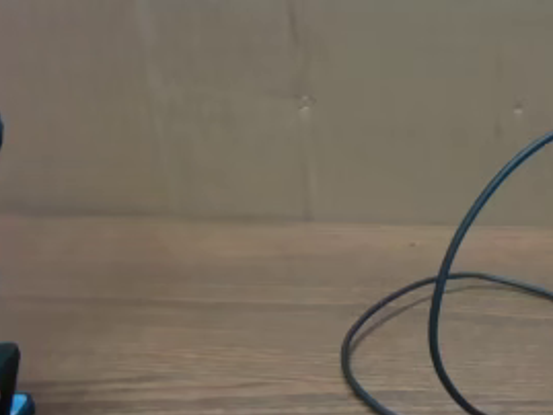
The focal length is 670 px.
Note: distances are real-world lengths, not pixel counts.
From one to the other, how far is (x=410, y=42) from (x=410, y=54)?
0.010 m

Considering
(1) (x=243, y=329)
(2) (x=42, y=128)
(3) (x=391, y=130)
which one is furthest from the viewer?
(2) (x=42, y=128)

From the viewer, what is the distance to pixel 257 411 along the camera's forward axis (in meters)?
0.400

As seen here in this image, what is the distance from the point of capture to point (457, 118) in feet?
1.895

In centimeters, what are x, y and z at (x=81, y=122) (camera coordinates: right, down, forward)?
(-18.1, -8.0, 69.2)

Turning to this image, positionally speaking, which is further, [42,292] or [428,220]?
[428,220]

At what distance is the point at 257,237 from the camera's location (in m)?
0.635

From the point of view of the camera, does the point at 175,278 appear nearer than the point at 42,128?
Yes

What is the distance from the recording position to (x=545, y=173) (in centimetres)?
57.0

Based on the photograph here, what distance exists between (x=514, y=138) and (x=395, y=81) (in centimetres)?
11.7

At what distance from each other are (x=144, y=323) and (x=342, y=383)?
16.9 cm

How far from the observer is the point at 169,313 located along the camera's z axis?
52.1 centimetres

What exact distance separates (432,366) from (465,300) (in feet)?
0.285

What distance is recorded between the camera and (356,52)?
584 mm

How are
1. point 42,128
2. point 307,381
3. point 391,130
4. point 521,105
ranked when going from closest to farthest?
1. point 307,381
2. point 521,105
3. point 391,130
4. point 42,128

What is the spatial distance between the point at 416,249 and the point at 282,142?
0.530 ft

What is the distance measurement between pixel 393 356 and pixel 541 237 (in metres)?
0.223

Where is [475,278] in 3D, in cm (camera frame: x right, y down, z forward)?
(16.0, 5.7, 51.7)

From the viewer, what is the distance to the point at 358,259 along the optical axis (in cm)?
57.1

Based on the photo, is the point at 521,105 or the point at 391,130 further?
the point at 391,130

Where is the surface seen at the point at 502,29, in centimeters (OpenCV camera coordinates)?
(18.8, -14.9, 53.9)

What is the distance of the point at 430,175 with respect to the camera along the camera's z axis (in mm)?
605

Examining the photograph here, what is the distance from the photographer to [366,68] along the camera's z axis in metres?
0.586
